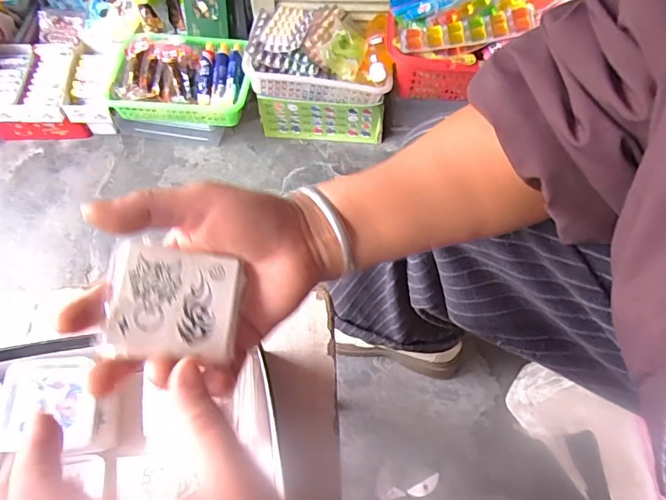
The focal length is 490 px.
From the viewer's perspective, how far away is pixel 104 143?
98.8 cm

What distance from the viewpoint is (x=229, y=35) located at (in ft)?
3.173

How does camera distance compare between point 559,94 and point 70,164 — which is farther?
point 70,164

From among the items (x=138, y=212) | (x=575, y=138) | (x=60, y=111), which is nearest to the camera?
(x=138, y=212)

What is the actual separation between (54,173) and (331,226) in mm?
890

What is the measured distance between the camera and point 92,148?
0.985 m

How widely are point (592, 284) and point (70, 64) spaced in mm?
956

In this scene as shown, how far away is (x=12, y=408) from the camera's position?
0.297 metres

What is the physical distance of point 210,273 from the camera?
10.17 inches

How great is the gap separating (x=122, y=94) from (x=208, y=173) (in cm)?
21.2

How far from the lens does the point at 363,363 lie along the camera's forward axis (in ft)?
2.584

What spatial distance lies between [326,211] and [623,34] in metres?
0.174

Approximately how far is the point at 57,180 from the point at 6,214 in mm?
112

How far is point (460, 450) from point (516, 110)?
0.568 meters

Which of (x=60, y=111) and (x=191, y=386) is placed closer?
(x=191, y=386)

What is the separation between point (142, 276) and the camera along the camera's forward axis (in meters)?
0.248

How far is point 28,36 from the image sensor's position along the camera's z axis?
0.985 m

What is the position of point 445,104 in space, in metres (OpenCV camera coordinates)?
(0.219, -0.285, 0.962)

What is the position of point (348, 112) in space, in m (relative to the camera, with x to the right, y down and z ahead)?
(0.028, -0.261, 0.921)

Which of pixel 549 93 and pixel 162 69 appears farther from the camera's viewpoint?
pixel 162 69

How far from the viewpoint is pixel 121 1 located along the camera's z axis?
38.38 inches

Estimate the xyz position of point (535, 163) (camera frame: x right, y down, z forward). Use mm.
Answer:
(117, -50, 287)

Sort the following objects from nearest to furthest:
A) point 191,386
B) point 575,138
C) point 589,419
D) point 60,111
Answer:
point 191,386
point 575,138
point 589,419
point 60,111
